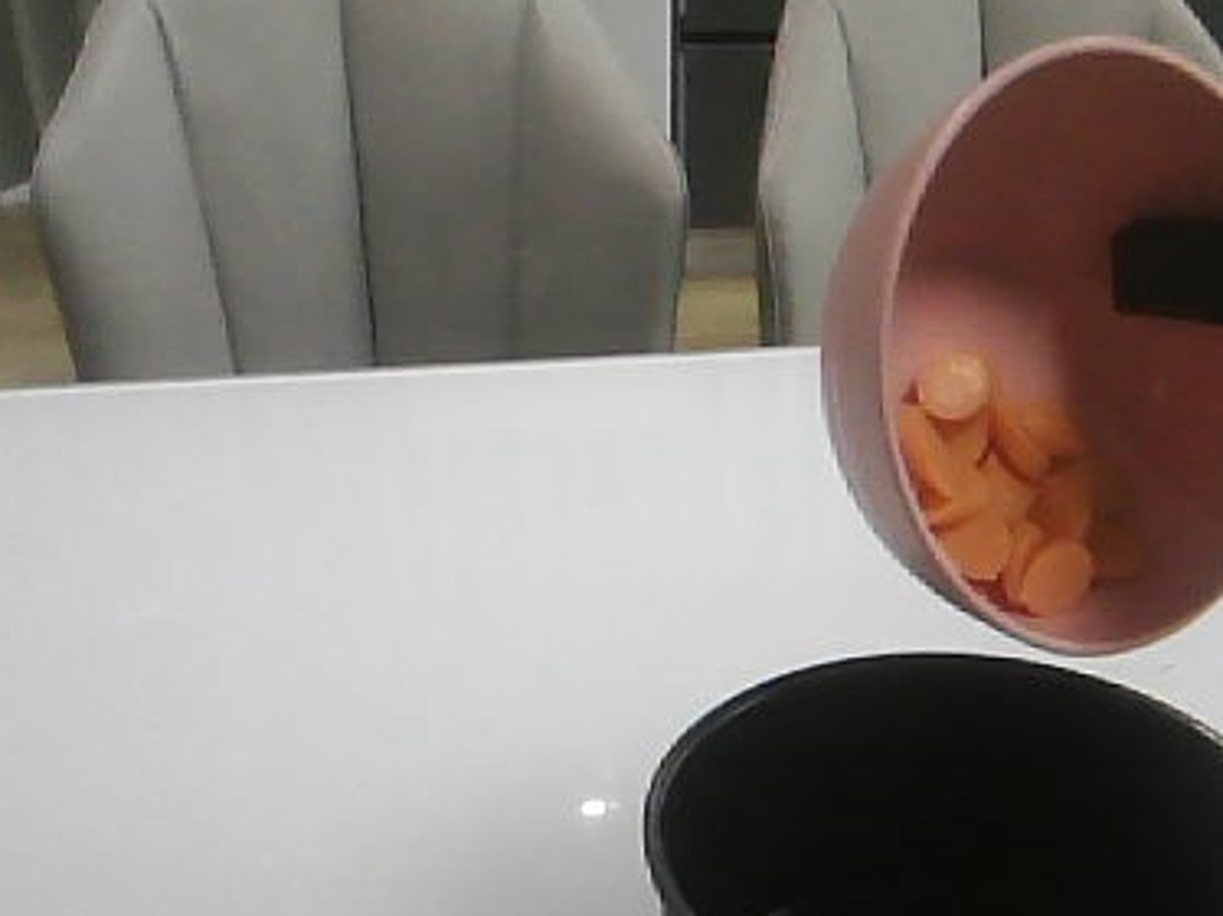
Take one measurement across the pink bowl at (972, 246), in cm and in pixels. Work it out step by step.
True size ≈ 12.4 cm
Opposite edges: (1037, 52), (1089, 652)
Size in pixels = sqrt((1089 - 1037)^2 + (652 - 52)^2) = 602 px
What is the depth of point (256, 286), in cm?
126.3
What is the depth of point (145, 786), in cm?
55.6
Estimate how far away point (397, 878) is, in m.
0.517
